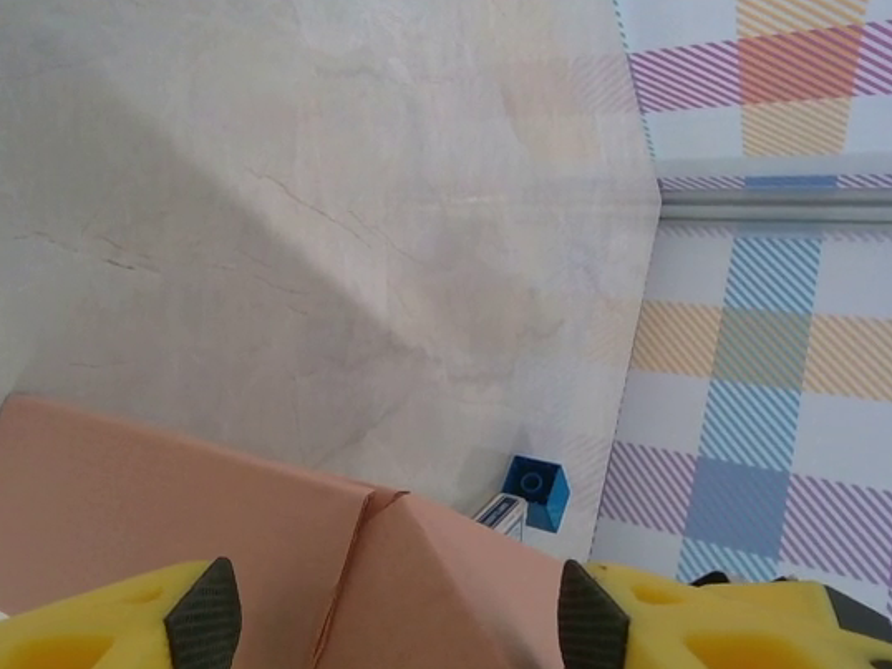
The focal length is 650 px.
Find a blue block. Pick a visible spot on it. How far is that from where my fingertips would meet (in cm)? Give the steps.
Where the fingertips would meet: at (397, 595), depth ≈ 9.3 cm
Blue block: at (539, 480), depth ≈ 41.9 cm
Forward = object depth − fingertip depth = 41.9 − 9.3 = 32.6 cm
Right of the fingertips ≈ 9.4 cm
Down from the fingertips ≈ 4.9 cm
Total distance = √(forward² + right² + down²) = √(32.6² + 9.4² + 4.9²) = 34.3 cm
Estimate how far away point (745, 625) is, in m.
0.070
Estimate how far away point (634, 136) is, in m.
0.600
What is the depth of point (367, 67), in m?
0.248
